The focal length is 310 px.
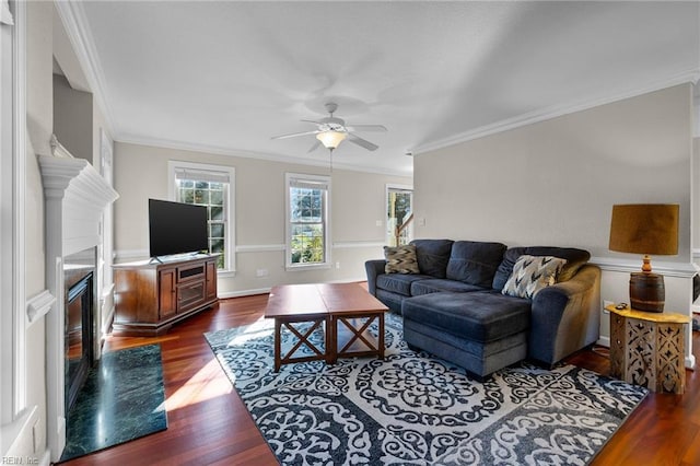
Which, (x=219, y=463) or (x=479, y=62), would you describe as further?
(x=479, y=62)

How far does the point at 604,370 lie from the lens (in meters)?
2.49

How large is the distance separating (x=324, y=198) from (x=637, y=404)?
484cm

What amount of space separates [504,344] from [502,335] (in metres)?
0.09

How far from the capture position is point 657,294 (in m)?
2.29

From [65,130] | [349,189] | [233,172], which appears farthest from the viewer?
[349,189]

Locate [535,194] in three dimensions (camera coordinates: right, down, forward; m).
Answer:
(2.08, -0.43, 3.49)

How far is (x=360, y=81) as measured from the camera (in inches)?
102

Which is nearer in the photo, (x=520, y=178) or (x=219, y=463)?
(x=219, y=463)

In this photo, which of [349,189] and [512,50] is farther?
[349,189]

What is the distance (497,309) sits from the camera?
2.38m

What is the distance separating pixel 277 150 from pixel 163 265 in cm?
244

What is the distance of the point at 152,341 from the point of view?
312cm

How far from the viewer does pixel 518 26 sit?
1919 millimetres

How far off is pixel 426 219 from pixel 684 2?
3.38 metres

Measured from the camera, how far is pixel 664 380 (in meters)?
2.16

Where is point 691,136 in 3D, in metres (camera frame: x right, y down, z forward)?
(2.72, -0.77, 2.48)

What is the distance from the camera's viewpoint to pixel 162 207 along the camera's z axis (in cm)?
364

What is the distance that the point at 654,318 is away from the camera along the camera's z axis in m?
2.18

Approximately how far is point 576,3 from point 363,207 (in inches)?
186

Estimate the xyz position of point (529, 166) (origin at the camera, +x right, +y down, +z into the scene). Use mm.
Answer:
(2041, -751, 3537)

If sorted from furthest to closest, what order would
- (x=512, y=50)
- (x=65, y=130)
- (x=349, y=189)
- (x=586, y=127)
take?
(x=349, y=189), (x=586, y=127), (x=65, y=130), (x=512, y=50)

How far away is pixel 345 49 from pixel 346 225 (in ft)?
13.5
